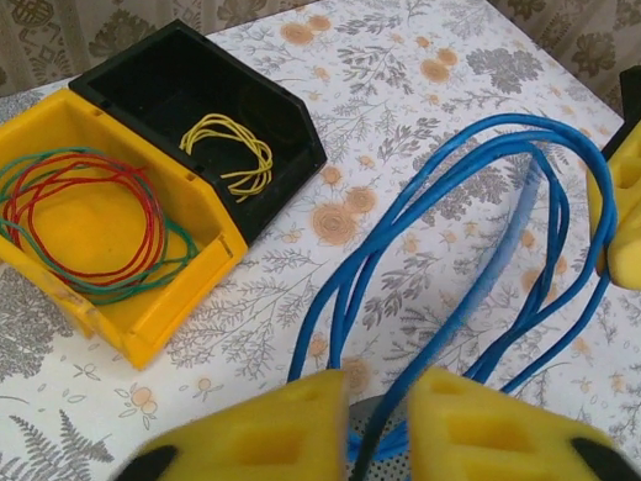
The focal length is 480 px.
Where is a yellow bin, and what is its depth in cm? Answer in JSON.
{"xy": [90, 228], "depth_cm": 38.7}
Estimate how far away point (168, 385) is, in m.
0.35
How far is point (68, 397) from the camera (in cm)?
32.7
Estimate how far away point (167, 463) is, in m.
0.06
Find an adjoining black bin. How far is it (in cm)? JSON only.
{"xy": [175, 78], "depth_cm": 46.7}
